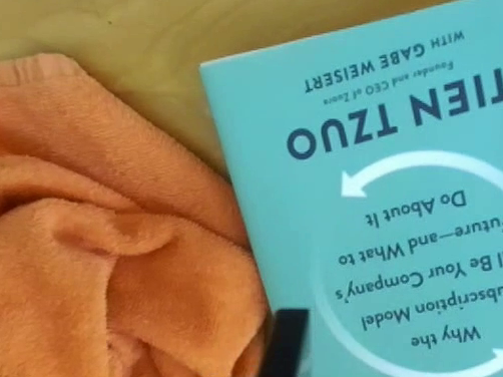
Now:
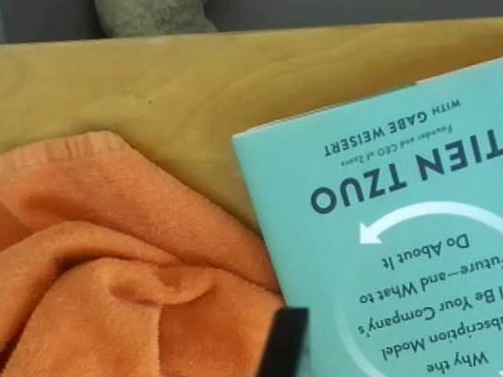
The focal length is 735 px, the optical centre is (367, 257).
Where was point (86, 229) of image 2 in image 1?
[31, 164]
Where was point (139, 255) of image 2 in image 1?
[92, 197]
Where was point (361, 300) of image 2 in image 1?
[340, 261]
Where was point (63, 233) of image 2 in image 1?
[4, 167]
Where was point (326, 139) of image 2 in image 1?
[307, 72]
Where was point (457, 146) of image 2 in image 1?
[458, 87]
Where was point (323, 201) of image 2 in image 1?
[301, 144]
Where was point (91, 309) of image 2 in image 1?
[29, 255]
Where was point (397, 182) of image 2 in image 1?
[386, 127]
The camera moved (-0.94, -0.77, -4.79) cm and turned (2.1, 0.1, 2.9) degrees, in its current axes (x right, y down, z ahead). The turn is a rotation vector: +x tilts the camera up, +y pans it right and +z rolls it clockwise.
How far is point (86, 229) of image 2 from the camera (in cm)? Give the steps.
Same point in image 1: (31, 164)
Lens distortion: small
Without the rotation = (31, 164) rotated by (-2.1, -0.1, -2.9) degrees = (27, 208)
Disparity in x = 27 - 86 = -59 px
Pixels from centre = 27 - 367 = -340 px
Depth = (focal length × move right - pixels from centre × move ahead) / disparity = (735 × (-0.94) - (-340) × (-4.79)) / (-59) = (-690.9 - 1628.6) / (-59) = -2319.5 / (-59) = 39.3 cm
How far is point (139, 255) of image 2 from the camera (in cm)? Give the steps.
Same point in image 1: (92, 197)
Lens distortion: small
Without the rotation = (92, 197) rotated by (-2.1, -0.1, -2.9) degrees = (89, 238)
Disparity in x = 89 - 139 = -50 px
Pixels from centre = 89 - 367 = -278 px
Depth = (focal length × move right - pixels from centre × move ahead) / disparity = (735 × (-0.94) - (-278) × (-4.79)) / (-50) = (-690.9 - 1331.62) / (-50) = -2022.52 / (-50) = 40.5 cm
